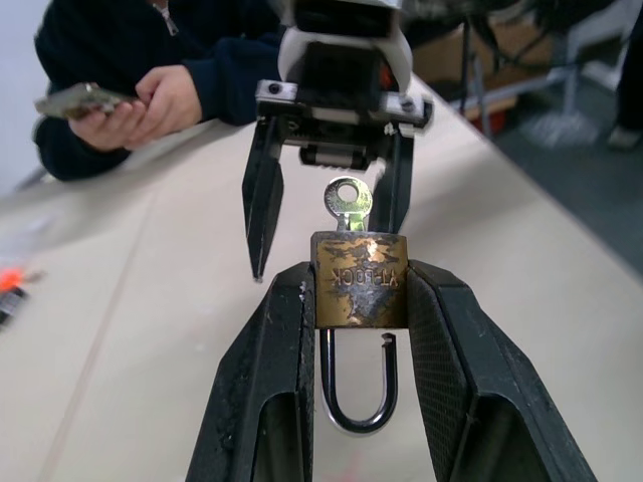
between the spot at pixel (375, 83) and the brass padlock at (360, 280) which is further from camera -> spot at pixel (375, 83)
Pick the farther one: the key at (347, 201) or the spot at pixel (302, 264). -> key at (347, 201)
Please tell me the depth of the spot at pixel (279, 88) as seen from the camera. (in centimeters) -> 16
